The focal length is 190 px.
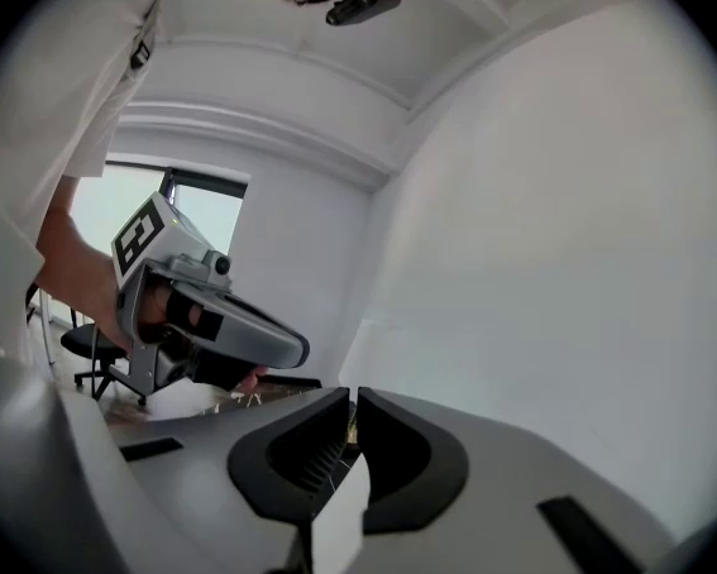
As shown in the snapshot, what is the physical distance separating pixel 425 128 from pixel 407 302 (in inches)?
49.10

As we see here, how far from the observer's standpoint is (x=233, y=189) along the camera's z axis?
1428mm

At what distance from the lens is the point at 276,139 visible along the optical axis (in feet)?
3.632

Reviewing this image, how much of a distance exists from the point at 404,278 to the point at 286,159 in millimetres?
1378

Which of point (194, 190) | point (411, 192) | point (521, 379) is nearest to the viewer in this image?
point (521, 379)

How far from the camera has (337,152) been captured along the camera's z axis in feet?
4.014

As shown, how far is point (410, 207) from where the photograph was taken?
1.069 metres

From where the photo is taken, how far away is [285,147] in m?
1.218

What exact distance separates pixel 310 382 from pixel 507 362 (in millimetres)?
1755

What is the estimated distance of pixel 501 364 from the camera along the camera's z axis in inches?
16.93

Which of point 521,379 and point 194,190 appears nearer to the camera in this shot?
point 521,379

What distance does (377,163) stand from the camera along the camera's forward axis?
50.26 inches

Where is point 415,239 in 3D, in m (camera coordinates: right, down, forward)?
(0.293, -0.247, 0.957)

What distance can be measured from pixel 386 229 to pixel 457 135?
27.89 inches

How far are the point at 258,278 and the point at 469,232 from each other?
1.487 meters

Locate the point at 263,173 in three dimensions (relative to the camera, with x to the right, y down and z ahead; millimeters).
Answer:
(-764, -927, 1345)

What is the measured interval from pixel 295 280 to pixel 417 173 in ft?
3.981

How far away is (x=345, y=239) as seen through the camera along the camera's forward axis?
1.674m

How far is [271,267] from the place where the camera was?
148.9 cm

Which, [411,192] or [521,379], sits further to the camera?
[411,192]

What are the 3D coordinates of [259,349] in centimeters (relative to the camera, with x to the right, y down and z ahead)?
(-6.3, 4.0, 11.1)

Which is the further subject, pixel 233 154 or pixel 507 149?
pixel 233 154

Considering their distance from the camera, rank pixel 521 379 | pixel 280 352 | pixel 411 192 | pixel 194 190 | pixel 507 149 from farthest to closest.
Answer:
pixel 194 190, pixel 411 192, pixel 507 149, pixel 521 379, pixel 280 352
